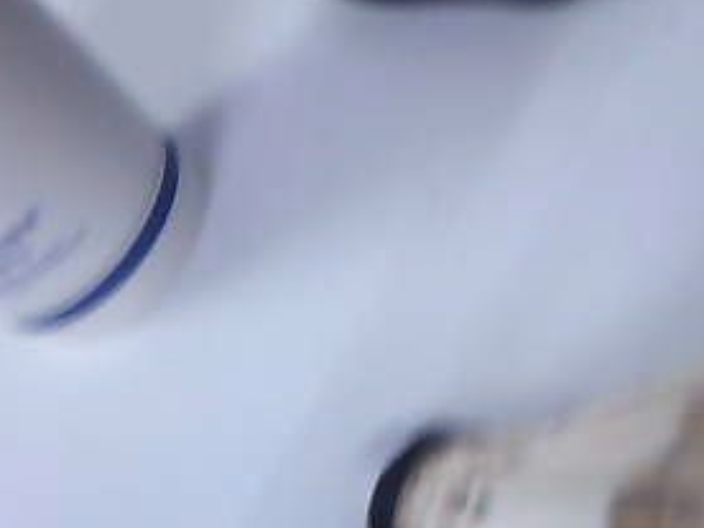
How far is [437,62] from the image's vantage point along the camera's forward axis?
0.254 meters

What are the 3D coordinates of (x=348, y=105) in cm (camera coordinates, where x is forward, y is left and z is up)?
(26.3, 0.1, 3.6)

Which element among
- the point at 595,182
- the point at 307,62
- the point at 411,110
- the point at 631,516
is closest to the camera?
the point at 631,516

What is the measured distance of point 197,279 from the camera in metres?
0.261

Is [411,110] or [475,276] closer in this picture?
[475,276]

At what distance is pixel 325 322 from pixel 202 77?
3.85 inches

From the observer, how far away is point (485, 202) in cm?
22.4

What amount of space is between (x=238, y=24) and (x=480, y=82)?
89mm

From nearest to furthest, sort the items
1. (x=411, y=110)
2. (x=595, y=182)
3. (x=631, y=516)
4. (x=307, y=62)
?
(x=631, y=516), (x=595, y=182), (x=411, y=110), (x=307, y=62)

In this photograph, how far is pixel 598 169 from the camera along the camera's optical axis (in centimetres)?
21.3

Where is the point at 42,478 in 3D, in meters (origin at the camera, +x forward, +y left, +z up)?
(0.256, 0.066, -0.046)

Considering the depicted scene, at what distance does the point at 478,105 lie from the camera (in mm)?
239

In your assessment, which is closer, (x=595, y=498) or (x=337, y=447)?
(x=595, y=498)

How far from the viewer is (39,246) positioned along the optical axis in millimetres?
236

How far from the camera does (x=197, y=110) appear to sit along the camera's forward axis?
0.970ft

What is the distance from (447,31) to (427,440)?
99mm

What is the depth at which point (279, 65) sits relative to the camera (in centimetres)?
28.6

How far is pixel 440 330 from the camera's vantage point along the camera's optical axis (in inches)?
8.45

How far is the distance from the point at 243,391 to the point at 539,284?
0.216ft

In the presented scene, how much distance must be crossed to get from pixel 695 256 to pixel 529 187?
4.0 cm

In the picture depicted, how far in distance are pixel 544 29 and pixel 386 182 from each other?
0.046 metres

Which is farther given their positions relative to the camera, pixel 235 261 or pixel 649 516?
pixel 235 261

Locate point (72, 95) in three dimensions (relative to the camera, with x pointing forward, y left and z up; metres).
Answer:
(0.233, 0.055, 0.033)
